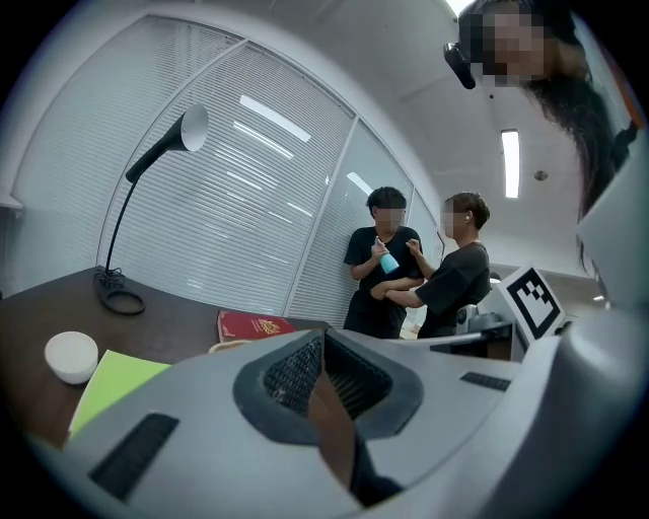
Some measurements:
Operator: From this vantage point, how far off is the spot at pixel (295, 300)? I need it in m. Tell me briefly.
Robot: The depth of the spot at pixel (295, 300) is 0.920 meters.
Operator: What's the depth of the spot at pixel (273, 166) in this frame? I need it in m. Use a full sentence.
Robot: Seen from the camera, the spot at pixel (273, 166) lies at a depth of 0.740 meters.
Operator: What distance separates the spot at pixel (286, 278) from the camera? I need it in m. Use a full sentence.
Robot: Looking through the camera, the spot at pixel (286, 278) is about 0.872 meters away.
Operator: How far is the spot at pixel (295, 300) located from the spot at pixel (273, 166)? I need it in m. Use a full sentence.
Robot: Measured in 3D, the distance from the spot at pixel (295, 300) to the spot at pixel (273, 166) is 0.791 meters.
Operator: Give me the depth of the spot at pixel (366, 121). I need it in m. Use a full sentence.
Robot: The spot at pixel (366, 121) appears at a camera distance of 1.063 meters.
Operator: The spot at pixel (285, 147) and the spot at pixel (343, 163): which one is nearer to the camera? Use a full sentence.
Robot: Measured from the camera, the closer of the spot at pixel (285, 147) and the spot at pixel (343, 163) is the spot at pixel (285, 147).
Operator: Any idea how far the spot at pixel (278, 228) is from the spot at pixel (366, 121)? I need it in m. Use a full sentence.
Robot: As the crow flies, the spot at pixel (278, 228) to the spot at pixel (366, 121) is 1.252 meters.
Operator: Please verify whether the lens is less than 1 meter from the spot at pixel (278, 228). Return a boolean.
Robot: true
